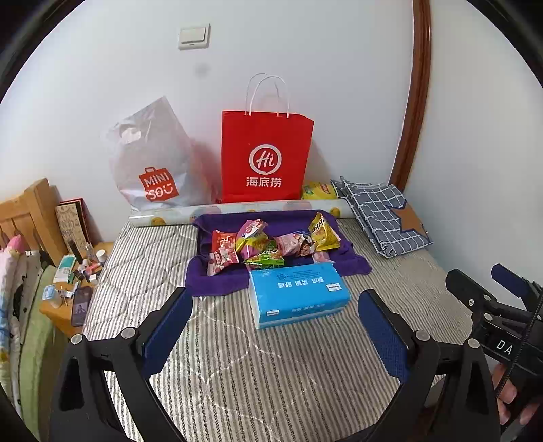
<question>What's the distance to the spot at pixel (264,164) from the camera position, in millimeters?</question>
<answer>529 millimeters</answer>
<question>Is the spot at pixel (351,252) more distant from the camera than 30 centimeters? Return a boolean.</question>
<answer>True</answer>
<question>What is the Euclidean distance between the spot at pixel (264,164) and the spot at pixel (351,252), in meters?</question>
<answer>0.311 meters</answer>
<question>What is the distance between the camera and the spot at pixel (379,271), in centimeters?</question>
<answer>45.4 centimeters</answer>
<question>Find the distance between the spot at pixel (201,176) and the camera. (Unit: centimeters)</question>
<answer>51.5 centimeters</answer>
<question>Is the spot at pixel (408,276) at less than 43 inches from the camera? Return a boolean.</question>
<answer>True</answer>
